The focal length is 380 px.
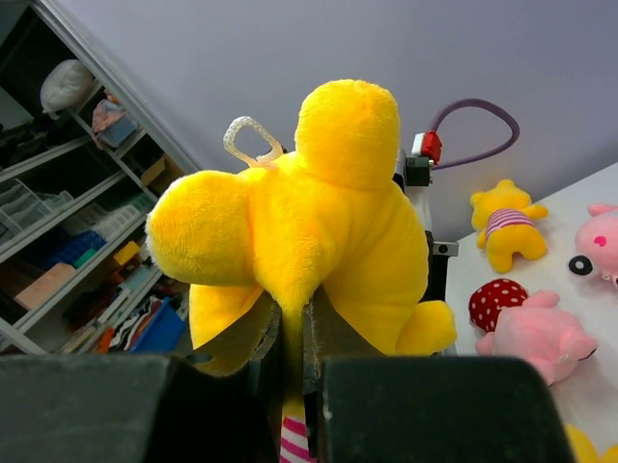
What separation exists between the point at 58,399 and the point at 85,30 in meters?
0.920

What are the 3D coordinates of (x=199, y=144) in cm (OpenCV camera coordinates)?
(-24.2, -19.6, 82.7)

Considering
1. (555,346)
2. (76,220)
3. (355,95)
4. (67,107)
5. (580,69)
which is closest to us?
(355,95)

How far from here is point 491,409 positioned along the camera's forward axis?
0.100ft

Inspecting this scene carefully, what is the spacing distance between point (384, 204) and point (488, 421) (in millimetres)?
118

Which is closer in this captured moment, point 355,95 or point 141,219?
point 355,95

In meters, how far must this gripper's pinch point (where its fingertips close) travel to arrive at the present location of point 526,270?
0.616

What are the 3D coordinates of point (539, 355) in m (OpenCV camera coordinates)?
(0.264, 0.140, 0.437)

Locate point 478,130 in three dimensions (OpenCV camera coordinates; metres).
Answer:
(0.326, -0.202, 0.739)

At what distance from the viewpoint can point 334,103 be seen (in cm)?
13.2

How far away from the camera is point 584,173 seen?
73.7cm

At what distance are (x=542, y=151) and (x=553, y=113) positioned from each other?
0.074 m

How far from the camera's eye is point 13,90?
2381mm

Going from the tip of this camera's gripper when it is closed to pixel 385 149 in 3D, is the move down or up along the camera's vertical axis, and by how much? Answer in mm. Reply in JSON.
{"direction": "up", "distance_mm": 50}

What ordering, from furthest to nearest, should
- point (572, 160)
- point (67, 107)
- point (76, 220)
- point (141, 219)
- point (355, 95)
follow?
point (141, 219), point (76, 220), point (67, 107), point (572, 160), point (355, 95)

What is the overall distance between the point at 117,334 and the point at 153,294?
43.8cm

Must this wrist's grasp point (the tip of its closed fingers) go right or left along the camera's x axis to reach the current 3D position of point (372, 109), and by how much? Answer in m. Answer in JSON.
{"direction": "right", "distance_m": 0.026}

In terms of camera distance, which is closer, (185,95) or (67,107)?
(185,95)

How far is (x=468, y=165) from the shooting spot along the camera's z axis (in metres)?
0.776

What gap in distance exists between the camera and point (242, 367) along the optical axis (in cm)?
6.3

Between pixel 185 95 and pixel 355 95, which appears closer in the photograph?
pixel 355 95

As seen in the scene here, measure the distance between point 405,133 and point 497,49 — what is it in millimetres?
212

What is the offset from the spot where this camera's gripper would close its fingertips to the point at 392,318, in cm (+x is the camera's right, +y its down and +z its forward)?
(3.8, 1.5, 0.5)

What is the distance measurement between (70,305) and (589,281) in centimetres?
233.8

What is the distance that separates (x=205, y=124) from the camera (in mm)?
799

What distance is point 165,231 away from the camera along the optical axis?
0.120 m

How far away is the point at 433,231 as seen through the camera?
0.871m
